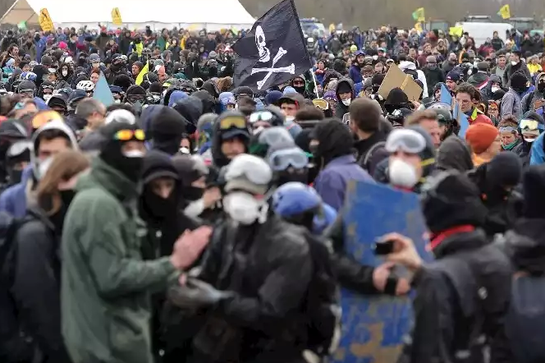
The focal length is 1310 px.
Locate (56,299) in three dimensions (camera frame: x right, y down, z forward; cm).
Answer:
(-101, 55, 618)

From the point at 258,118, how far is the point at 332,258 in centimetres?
304

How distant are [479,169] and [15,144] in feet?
9.48

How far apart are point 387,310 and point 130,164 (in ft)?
4.53

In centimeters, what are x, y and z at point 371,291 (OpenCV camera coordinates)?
(46, 50, 603)

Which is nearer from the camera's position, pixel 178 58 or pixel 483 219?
pixel 483 219

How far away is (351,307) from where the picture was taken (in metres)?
6.16

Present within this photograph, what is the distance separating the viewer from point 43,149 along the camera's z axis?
22.3 feet

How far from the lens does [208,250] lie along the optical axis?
237 inches

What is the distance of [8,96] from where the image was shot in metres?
11.8

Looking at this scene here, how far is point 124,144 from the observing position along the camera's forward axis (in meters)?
5.93

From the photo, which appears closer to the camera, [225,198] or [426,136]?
[225,198]

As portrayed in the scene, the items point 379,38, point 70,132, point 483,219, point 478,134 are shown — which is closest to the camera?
point 483,219

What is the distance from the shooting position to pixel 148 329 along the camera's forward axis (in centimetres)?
595

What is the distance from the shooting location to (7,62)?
26074 mm

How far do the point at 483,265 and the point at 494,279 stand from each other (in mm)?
73

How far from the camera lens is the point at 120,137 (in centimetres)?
590

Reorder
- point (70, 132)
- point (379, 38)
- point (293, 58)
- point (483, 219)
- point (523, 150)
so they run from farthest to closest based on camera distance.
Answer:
point (379, 38) > point (293, 58) > point (523, 150) > point (70, 132) > point (483, 219)

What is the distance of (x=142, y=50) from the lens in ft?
129

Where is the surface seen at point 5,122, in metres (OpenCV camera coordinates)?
(-1.69, -0.37, 8.29)

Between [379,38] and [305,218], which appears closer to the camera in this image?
[305,218]

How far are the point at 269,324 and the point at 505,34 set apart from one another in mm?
60814

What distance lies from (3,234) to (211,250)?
3.60 ft
